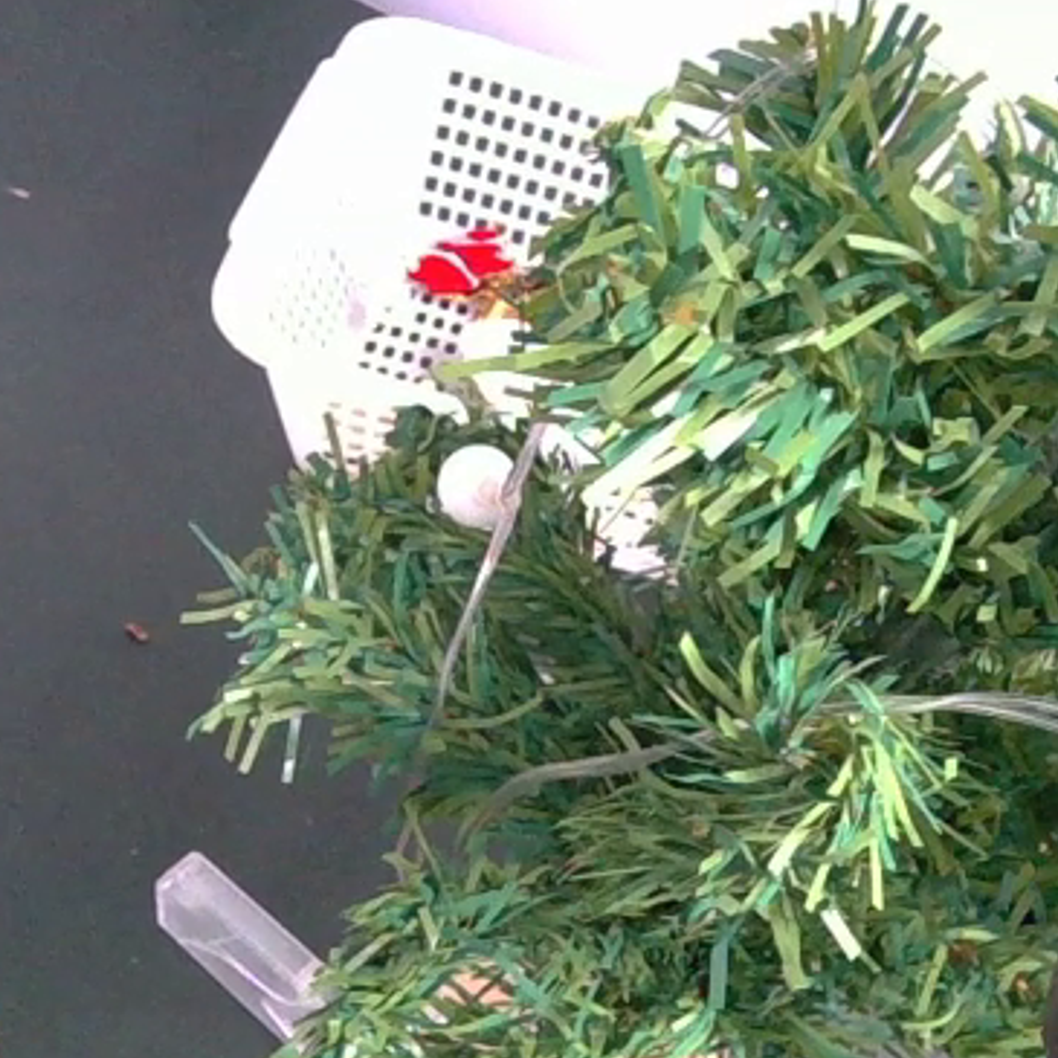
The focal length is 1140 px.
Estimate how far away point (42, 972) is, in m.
0.37
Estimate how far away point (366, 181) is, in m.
0.56
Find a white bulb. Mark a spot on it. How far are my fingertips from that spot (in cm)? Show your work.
Where the fingertips would meet: at (524, 1004), depth ≈ 9.6 cm
White bulb: at (471, 479), depth ≈ 21.4 cm
Forward = object depth − fingertip depth = 21.4 − 9.6 = 11.8 cm
Right of the fingertips ≈ -0.9 cm
Down from the fingertips ≈ -5.8 cm
Distance = √(forward² + right² + down²) = √(11.8² + (-0.9)² + (-5.8)²) = 13.2 cm
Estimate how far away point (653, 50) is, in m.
0.77
